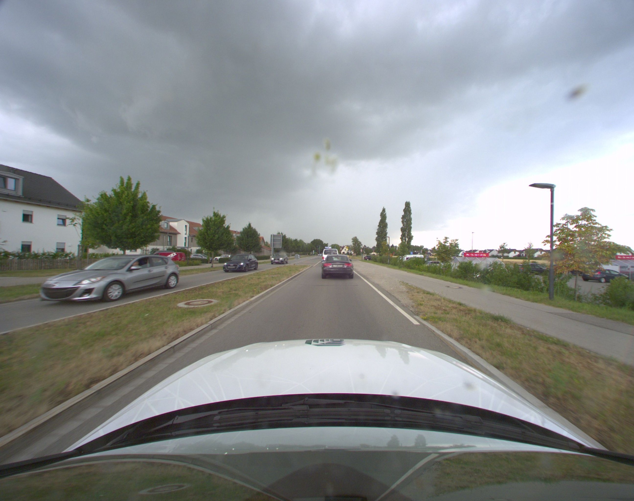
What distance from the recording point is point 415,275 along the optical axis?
18.8m

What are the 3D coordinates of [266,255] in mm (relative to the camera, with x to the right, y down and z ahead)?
(-17693, 1889, 77124)

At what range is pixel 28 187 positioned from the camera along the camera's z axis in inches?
934

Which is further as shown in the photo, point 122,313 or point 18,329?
point 122,313

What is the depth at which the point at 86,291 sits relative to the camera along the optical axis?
22.8 ft

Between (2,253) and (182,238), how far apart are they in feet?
129

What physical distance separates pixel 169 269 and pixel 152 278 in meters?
0.90

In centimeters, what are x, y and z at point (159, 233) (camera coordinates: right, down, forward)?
(-1186, -111, 1737)

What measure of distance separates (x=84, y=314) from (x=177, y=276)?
16.8 ft

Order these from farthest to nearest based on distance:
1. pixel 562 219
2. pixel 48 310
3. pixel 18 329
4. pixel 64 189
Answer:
pixel 64 189, pixel 562 219, pixel 48 310, pixel 18 329

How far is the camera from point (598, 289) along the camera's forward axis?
1036cm

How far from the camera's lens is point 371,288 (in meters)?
9.83

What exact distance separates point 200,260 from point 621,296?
47.0 meters

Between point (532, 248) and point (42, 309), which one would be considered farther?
point (532, 248)

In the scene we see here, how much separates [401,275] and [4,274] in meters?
27.8

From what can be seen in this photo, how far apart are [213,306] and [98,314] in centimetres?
238

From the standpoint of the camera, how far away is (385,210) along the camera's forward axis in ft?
230

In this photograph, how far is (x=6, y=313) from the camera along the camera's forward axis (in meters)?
5.97

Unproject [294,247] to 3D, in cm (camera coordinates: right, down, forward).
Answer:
(-864, -48, 7599)

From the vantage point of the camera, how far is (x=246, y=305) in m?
6.60

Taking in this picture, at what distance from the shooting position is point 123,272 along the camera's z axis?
790 cm

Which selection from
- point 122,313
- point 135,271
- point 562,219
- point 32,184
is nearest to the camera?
point 122,313

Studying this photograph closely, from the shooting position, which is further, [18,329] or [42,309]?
[42,309]
